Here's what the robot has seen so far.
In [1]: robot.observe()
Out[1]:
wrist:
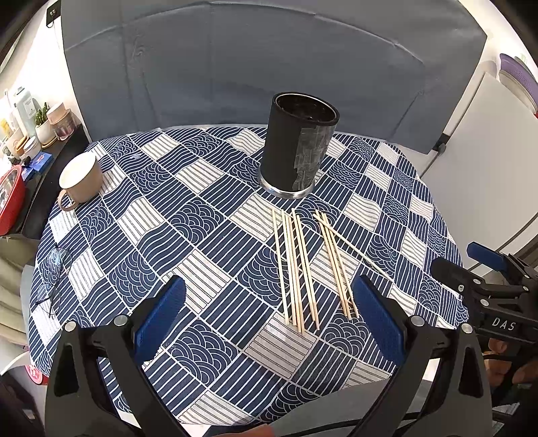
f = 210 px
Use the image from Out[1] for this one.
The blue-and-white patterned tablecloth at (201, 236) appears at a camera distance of 31.6 cm.
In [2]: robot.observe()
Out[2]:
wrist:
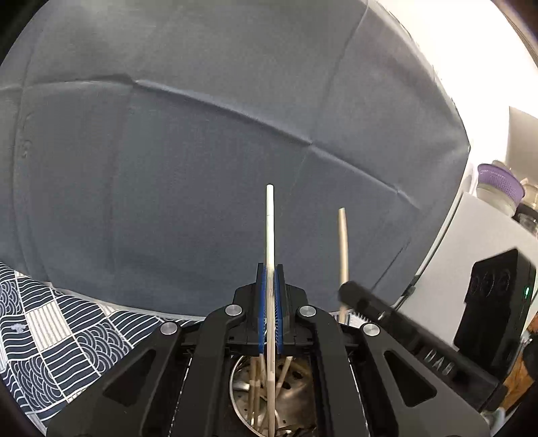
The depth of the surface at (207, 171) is 20.8 cm.
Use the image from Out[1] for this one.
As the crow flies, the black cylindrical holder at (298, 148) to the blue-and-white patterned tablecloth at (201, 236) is 19.9 cm.
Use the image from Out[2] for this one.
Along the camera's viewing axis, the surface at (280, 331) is 6.9 cm out.
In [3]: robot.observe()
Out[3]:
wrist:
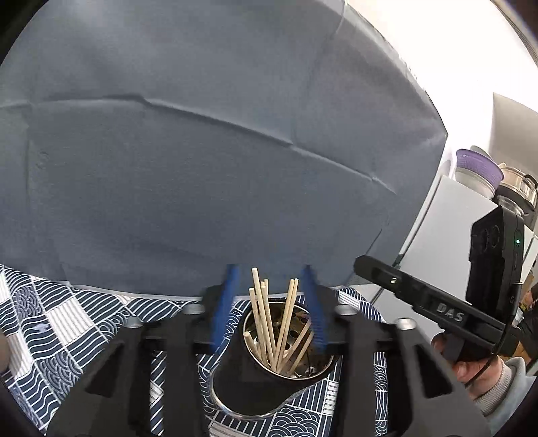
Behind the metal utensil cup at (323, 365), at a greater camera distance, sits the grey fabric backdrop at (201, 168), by 9.0 cm.
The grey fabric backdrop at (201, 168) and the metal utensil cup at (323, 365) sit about 26.9 cm from each other.
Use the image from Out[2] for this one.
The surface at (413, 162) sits 31.1 cm from the camera.
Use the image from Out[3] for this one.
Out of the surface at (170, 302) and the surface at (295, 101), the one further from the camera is the surface at (170, 302).
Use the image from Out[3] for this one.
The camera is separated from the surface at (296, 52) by 22.0 cm.
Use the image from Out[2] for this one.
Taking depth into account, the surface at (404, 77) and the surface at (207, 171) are 34.3 cm apart.
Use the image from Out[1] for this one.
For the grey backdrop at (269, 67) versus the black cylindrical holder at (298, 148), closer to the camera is the black cylindrical holder.
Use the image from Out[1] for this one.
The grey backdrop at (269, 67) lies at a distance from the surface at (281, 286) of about 44.0 cm.
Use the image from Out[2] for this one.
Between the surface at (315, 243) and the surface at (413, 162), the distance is 25.0 cm.
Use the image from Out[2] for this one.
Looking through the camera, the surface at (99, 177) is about 16.5 cm away.
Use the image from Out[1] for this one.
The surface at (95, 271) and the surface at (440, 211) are 108.3 cm apart.
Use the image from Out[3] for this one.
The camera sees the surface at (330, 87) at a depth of 26.5 cm.
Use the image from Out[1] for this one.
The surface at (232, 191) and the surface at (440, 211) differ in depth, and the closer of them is the surface at (232, 191).
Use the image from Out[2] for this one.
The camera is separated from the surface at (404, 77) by 22.5 cm.
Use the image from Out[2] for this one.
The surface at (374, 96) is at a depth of 22.8 cm.
